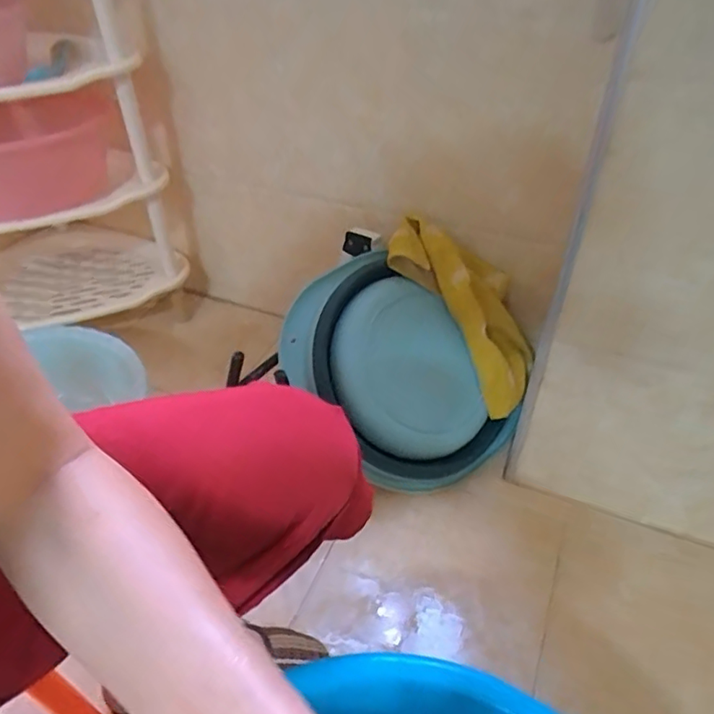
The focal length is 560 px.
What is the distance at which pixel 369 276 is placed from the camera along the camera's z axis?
852 mm

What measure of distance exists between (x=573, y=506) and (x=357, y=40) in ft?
2.350

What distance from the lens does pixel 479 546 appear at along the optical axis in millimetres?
780

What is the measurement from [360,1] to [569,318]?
46.8 centimetres

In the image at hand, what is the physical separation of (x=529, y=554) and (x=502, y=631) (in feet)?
0.384

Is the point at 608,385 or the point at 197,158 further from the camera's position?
the point at 197,158

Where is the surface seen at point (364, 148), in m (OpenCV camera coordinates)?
(0.012, -0.315, 0.850)

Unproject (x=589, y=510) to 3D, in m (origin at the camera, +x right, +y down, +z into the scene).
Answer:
(0.338, 0.222, 0.819)

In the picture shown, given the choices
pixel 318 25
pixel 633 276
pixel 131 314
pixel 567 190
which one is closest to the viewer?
pixel 633 276

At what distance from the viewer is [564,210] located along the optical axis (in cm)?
71.1

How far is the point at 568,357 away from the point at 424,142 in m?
0.382

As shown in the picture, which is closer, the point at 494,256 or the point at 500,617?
the point at 500,617

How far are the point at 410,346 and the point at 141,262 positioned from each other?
68.4 centimetres

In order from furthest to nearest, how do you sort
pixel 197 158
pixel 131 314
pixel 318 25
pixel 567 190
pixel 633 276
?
pixel 131 314 > pixel 197 158 > pixel 318 25 > pixel 567 190 > pixel 633 276

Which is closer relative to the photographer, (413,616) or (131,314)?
(413,616)

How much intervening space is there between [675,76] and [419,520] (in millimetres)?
601

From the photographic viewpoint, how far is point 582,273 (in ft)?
1.998

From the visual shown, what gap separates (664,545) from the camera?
2.552ft

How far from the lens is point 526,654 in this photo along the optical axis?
68.0cm

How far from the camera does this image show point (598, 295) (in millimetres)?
623

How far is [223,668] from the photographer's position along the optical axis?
0.255 metres

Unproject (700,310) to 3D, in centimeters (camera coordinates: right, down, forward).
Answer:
(36.3, -5.0, 59.1)

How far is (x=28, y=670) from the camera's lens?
40.2 cm
